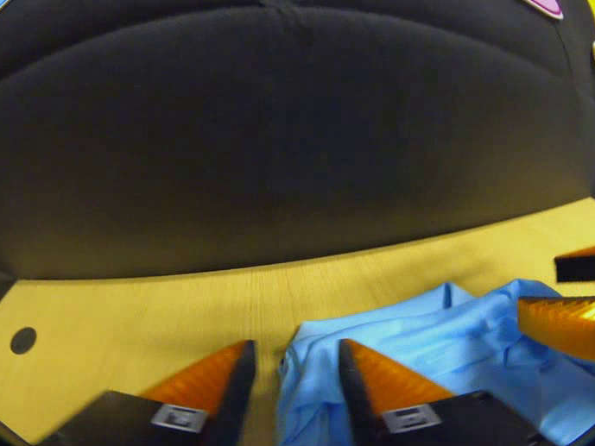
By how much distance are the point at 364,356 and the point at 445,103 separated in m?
0.200

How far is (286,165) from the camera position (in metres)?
0.192

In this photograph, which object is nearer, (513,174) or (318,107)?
(318,107)

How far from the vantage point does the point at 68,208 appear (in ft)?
0.579

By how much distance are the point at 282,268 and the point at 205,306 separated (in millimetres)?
82

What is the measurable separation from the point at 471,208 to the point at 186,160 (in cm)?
26.8

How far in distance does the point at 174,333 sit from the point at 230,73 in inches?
8.50

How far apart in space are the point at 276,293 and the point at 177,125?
0.168 metres

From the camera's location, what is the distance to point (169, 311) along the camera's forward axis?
0.687 feet

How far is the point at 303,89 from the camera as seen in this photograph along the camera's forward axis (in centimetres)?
15.8

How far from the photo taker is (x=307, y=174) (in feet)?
0.656

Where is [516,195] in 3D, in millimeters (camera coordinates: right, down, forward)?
(255, -35, 246)

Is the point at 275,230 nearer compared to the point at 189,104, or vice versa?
the point at 189,104

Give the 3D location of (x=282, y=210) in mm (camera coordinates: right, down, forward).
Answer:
(-11, -11, 215)

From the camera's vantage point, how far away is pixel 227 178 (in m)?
0.189

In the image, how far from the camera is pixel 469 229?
274mm

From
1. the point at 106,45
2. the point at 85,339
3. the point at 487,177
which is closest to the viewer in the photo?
the point at 106,45

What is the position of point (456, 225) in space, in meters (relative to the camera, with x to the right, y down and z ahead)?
(0.171, 0.004, 0.263)

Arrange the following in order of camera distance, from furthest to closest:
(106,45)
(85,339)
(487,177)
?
(487,177)
(85,339)
(106,45)

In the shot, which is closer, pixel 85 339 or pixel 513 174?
pixel 85 339

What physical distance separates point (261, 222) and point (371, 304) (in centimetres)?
11.7

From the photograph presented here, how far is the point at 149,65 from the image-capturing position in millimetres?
125

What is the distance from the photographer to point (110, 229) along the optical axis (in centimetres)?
20.0
